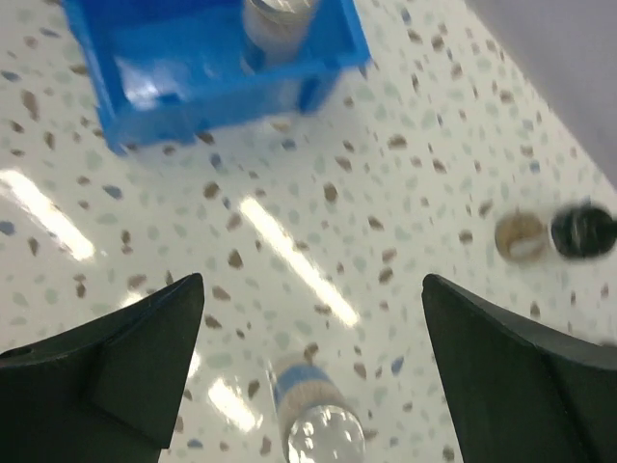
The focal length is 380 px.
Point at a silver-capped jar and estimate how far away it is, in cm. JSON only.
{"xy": [277, 24], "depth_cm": 28.8}
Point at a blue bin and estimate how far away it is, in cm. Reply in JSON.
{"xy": [170, 81], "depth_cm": 39.6}
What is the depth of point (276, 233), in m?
0.413
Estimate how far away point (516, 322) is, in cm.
9.2
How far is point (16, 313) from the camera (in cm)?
35.9
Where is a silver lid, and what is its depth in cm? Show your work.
Location: (326, 434)
Edge pixels: (289, 434), (362, 434)
Apparent size = 362 − 289 = 73 px
Physical size ≈ 5.2 cm
Depth = focal length × physical size ÷ apparent size = 380 × 5.2 ÷ 73 = 27.1 cm
